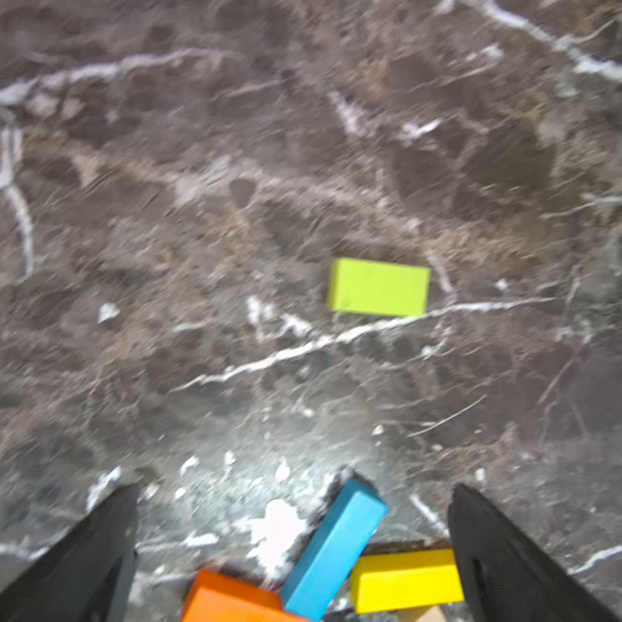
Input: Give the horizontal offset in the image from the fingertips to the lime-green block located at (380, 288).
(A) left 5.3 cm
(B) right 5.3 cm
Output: B
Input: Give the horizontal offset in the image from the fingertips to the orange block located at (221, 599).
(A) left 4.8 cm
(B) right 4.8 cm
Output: A
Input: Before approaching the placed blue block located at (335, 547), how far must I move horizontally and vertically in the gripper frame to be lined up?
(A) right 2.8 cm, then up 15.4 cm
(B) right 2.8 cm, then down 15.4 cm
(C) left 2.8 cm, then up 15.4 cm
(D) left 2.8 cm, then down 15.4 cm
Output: B
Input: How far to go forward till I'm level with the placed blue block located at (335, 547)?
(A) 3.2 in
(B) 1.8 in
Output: A
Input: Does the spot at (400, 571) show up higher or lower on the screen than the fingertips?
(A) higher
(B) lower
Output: B
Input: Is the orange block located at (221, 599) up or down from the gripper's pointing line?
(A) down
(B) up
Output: A
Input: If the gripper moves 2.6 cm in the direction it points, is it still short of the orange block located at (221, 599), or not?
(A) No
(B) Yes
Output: B
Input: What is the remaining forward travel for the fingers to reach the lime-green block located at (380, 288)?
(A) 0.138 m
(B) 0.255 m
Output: A
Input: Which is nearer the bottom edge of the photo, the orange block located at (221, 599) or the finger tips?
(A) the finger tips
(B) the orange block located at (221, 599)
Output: B
